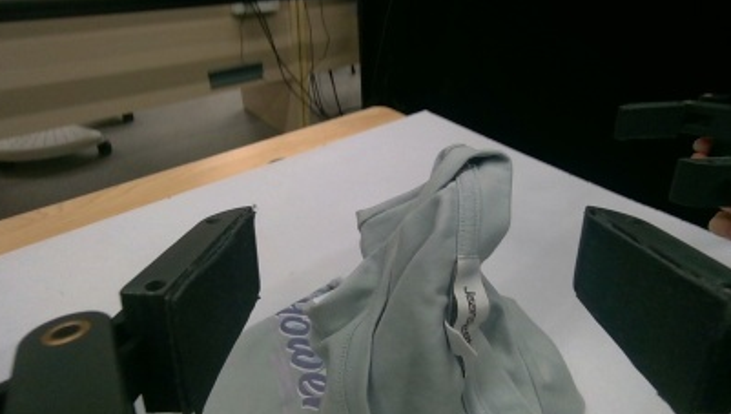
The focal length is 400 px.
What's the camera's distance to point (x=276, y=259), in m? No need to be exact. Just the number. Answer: 0.35
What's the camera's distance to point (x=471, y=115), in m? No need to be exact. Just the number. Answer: 1.08
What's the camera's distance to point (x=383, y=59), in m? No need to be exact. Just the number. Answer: 1.27
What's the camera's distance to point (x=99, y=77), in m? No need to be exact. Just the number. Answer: 1.20
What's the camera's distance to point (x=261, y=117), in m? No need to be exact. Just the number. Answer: 1.95
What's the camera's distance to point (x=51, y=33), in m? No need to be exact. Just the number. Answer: 1.08
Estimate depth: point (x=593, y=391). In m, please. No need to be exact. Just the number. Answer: 0.25
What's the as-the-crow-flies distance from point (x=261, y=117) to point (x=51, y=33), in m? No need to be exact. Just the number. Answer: 0.94
